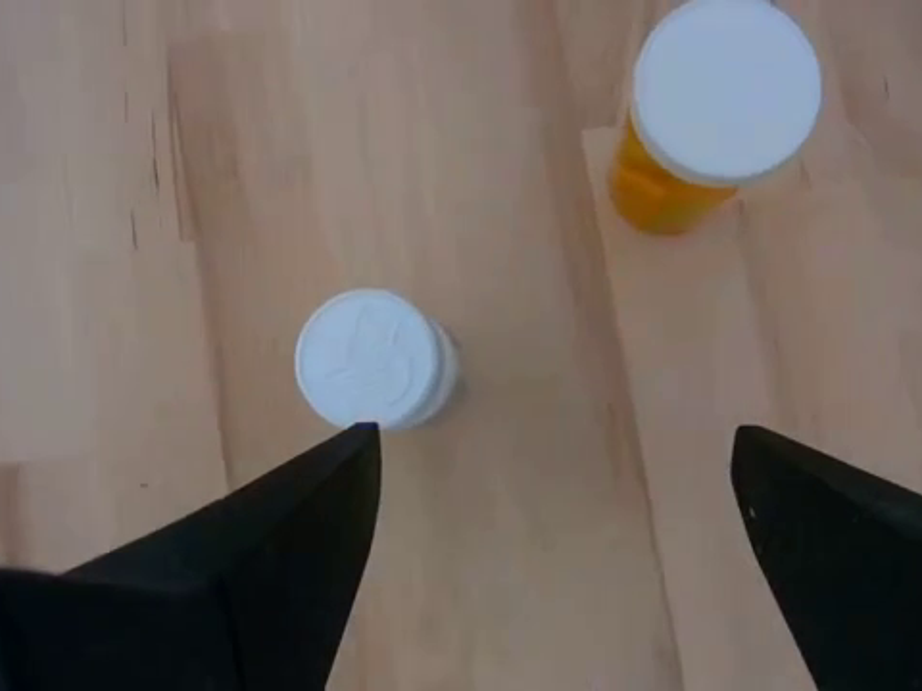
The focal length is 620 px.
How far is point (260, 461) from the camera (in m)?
0.211
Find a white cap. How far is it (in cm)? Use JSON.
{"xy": [728, 68], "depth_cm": 14.4}
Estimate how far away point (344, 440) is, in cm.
9.7
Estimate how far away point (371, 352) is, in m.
0.146
